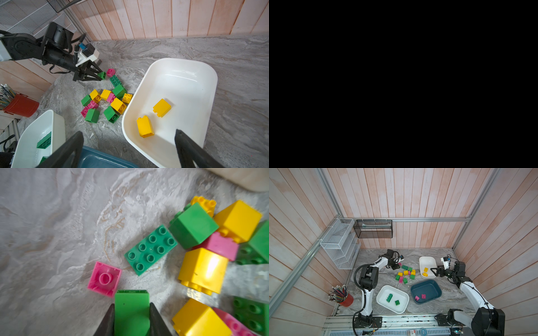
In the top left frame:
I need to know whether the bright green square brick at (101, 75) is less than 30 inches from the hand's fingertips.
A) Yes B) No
A) Yes
